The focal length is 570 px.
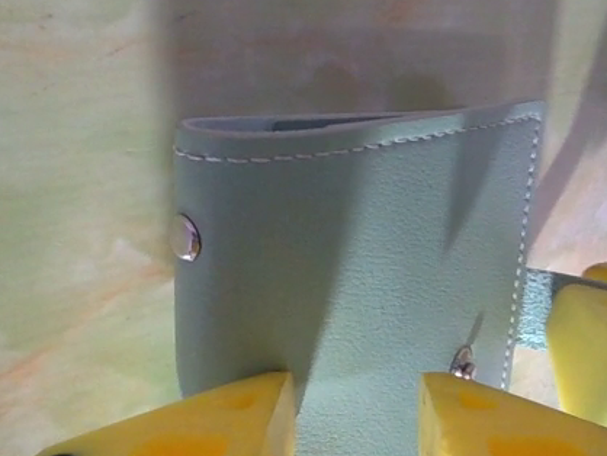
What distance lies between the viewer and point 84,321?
0.088 meters

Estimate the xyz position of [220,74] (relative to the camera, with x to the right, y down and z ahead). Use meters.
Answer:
(-0.013, -0.023, 0.087)

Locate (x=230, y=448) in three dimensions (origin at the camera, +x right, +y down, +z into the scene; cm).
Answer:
(-0.8, 2.6, 7.0)

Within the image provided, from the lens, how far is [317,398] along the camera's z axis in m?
0.097

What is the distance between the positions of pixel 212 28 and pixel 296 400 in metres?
0.060

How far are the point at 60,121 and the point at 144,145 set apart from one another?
0.012m

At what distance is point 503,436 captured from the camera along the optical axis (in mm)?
70

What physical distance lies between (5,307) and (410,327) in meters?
0.064

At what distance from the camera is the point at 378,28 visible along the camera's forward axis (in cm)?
10.0

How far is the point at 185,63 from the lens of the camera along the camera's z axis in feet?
0.272

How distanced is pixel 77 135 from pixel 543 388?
17.2 centimetres

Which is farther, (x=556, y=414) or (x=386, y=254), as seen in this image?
(x=386, y=254)

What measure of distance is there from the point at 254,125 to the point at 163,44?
0.018m

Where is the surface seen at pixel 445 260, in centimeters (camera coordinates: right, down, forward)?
(2.6, 0.6, 10.4)

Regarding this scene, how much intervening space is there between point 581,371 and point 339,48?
0.085m

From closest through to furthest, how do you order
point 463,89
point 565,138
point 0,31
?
point 0,31 < point 463,89 < point 565,138

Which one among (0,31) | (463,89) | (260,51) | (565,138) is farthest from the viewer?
(565,138)

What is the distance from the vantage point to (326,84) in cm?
9.8

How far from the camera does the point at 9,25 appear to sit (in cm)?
6.9

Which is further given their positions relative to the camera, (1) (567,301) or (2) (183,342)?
(1) (567,301)

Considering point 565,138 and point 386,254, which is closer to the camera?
point 386,254

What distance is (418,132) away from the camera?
0.296ft

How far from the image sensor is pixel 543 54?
131 mm
